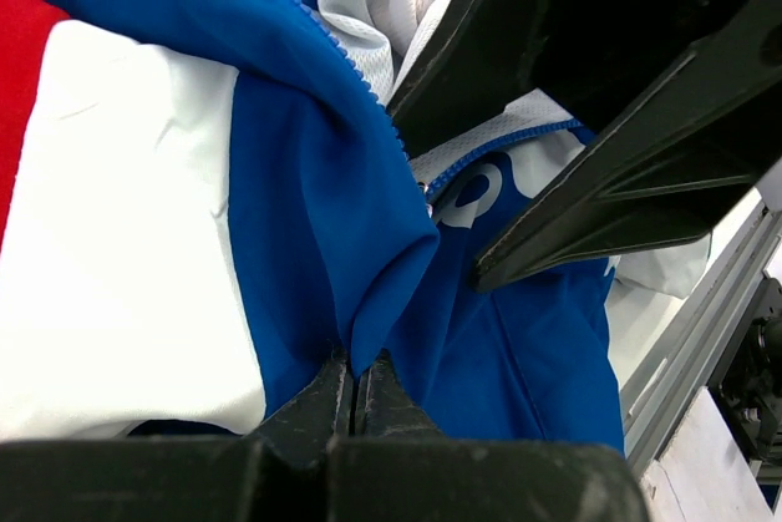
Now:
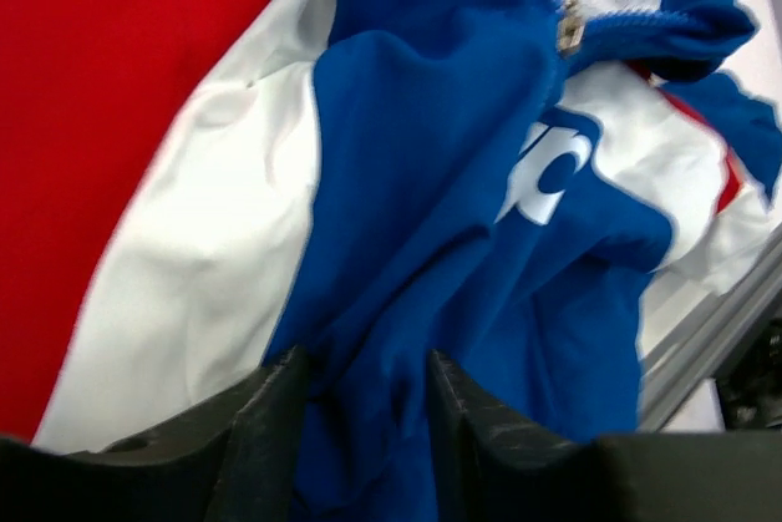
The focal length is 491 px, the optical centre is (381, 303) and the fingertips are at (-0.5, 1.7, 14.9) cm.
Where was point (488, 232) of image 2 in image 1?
[425, 238]
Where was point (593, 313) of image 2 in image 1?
[556, 329]
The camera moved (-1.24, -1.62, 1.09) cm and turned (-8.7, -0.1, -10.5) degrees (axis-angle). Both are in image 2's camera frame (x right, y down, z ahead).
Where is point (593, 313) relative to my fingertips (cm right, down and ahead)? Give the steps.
Match in image 1: (556, 329)
Lens distortion: small
With the camera's turn undone = (556, 329) rotated by (8.7, 0.1, 10.5) degrees = (556, 286)
Parallax in x = 556 - 593 = -37 px
Pixels from centre = 556 - 381 = 175 px
Depth = (focal length · move right - pixels from centre · move ahead) / parallax = (491 · (-1.24) - 175 · 1.09) / (-37) = (-608.84 - 190.75) / (-37) = -799.59 / (-37) = 21.6 cm
Right of the camera = (x - centre x) · depth / focal length = (593 - 381) · 21.6 / 491 = 9.3 cm
Down from the camera = (y - centre y) · depth / focal length = (313 - 303) · 21.6 / 491 = 0.4 cm
From the fingertips = (right, down, depth) - fingertips = (9.3, 0.4, 21.6) - (-0.5, 1.7, 14.9) = (9.8, -1.3, 6.7) cm
Between the fingers? no
